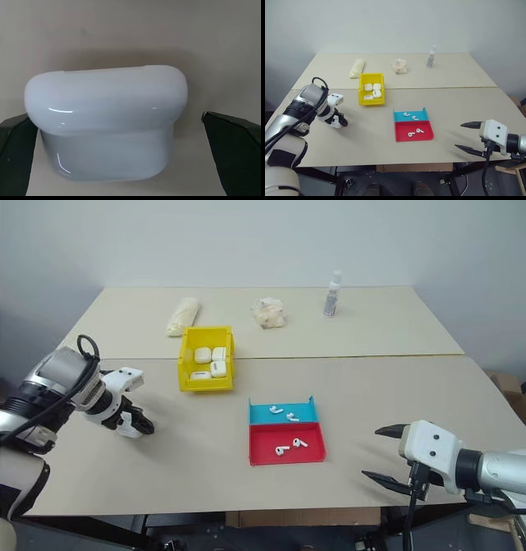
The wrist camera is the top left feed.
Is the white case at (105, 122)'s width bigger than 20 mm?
yes
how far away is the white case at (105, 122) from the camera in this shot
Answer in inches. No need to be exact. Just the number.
3
